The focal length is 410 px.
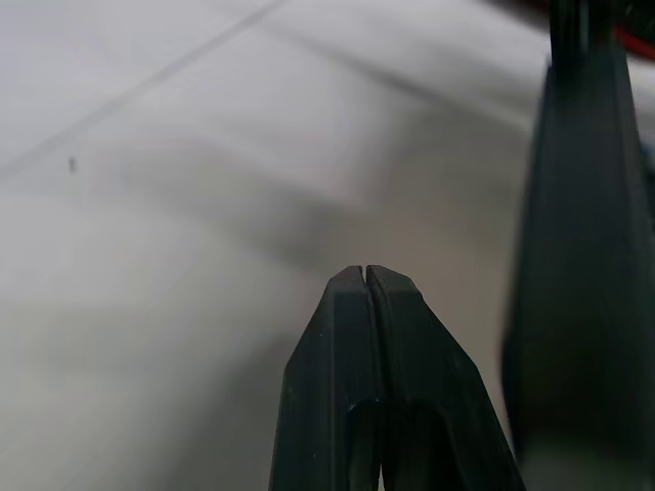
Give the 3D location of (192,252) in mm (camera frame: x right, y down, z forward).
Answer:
(-42, 2, 127)

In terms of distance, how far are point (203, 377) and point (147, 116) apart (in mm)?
112

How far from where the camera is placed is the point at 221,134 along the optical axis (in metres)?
0.16

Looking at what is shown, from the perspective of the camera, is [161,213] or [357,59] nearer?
[161,213]

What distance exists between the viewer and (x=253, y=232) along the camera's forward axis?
136 mm

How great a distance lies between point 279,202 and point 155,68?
0.10 meters

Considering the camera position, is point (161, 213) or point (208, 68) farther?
point (208, 68)

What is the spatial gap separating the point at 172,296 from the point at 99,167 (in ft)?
0.20

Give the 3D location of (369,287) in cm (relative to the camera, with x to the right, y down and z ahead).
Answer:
(0.8, 0.8, 8.0)

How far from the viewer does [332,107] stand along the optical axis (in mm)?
190

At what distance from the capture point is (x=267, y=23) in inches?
8.96

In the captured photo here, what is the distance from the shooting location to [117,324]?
10.7 cm

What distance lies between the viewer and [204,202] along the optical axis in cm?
14.0

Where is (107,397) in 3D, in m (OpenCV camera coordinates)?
(-0.053, 0.036, 0.096)

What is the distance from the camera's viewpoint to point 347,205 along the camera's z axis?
15.3 centimetres

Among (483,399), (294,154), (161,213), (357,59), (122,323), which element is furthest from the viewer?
(357,59)

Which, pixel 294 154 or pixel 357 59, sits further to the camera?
pixel 357 59

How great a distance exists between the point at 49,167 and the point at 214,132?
5.9cm

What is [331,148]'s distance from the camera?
0.561ft

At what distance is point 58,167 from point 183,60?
8.4 cm

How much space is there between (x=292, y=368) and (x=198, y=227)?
8.0cm

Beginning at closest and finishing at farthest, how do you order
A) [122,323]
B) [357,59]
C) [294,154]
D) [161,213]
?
[122,323] → [161,213] → [294,154] → [357,59]

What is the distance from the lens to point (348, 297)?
7.5 cm
